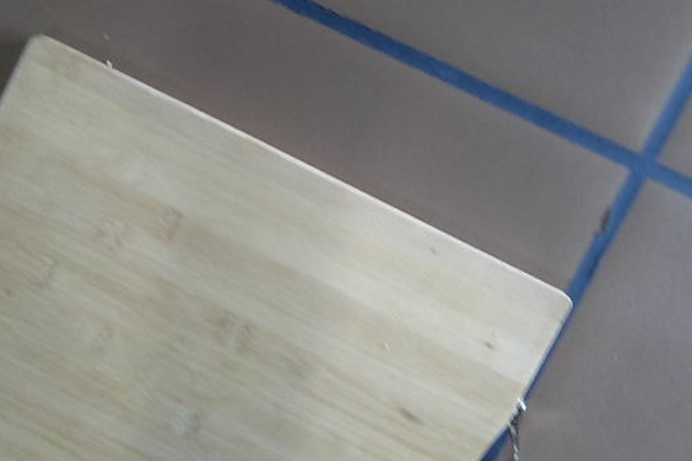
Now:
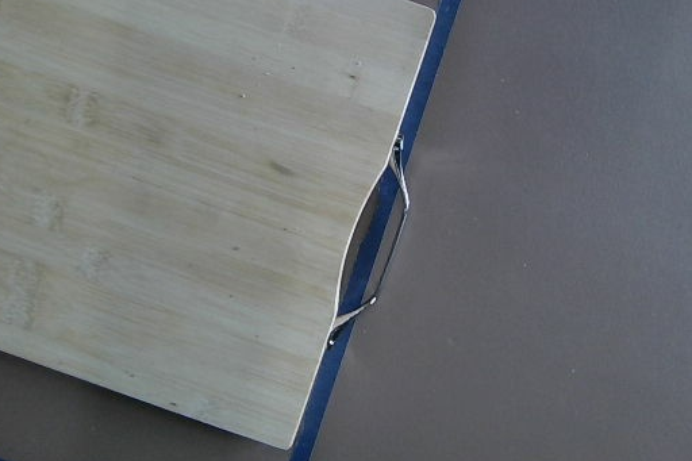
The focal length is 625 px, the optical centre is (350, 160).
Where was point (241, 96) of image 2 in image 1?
[383, 346]
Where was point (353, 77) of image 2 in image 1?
[489, 345]
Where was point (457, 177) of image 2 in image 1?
[561, 438]
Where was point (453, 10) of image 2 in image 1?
[581, 291]
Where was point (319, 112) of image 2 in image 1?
[452, 371]
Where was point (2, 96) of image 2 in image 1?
[161, 312]
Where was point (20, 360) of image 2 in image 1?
out of view
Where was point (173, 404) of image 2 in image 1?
out of view
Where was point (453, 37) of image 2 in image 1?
[578, 316]
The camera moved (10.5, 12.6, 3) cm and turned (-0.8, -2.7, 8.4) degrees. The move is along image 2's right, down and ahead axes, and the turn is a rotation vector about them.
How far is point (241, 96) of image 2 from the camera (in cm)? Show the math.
In image 1: (383, 346)
Lens distortion: small
Corrected for the turn = (383, 346) rotated by (0.8, 2.7, -8.4) degrees = (439, 328)
Parallax in y = 328 − 96 = 232 px
Pixels from centre = 328 − 160 = 168 px
Depth = (focal length × move down − pixels from centre × move ahead) ÷ parallax = (625 × 12.6 − 168 × 3) ÷ 232 = (7875 − 504) ÷ 232 = 7371 ÷ 232 = 31.8 cm
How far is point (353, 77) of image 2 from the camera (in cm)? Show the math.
In image 1: (489, 345)
Lens distortion: small
Corrected for the turn = (489, 345) rotated by (0.8, 2.7, -8.4) degrees = (545, 313)
Parallax in y = 313 − 77 = 236 px
Pixels from centre = 313 − 160 = 153 px
Depth = (focal length × move down − pixels from centre × move ahead) ÷ parallax = (625 × 12.6 − 153 × 3) ÷ 236 = (7875 − 459) ÷ 236 = 7416 ÷ 236 = 31.4 cm
